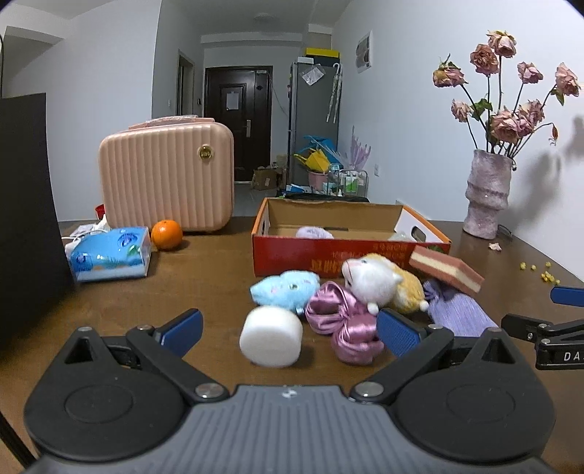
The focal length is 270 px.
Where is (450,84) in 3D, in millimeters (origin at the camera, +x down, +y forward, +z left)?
(-315, 402, -317)

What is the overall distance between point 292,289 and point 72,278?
1.286 ft

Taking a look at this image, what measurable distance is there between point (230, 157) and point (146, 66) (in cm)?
253.5

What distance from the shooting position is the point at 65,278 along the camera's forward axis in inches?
13.68

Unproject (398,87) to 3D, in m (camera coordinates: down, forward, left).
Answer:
(-1.018, 1.466, -0.699)

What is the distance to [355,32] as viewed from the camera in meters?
2.046

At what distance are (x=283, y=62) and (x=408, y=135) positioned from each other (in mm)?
3694

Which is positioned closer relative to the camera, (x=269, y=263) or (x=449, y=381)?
(x=449, y=381)

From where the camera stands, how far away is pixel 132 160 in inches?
18.92

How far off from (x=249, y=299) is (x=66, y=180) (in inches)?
130.21

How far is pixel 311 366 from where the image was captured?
10.36 inches

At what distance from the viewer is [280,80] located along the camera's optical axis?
4146 mm

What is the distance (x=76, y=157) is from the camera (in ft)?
7.349

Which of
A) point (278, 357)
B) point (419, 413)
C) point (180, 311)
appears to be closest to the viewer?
point (419, 413)

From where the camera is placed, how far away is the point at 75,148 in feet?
7.206

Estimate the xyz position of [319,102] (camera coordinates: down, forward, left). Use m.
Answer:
(-1.607, 2.797, -0.325)

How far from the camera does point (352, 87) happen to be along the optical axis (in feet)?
7.657

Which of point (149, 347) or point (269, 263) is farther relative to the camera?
point (269, 263)

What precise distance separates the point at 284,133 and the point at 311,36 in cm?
189.4

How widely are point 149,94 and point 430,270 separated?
9.358 feet

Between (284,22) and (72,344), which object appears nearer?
(72,344)

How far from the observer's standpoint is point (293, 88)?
2702 mm

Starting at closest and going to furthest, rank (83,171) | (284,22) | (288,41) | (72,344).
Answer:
1. (72,344)
2. (83,171)
3. (284,22)
4. (288,41)
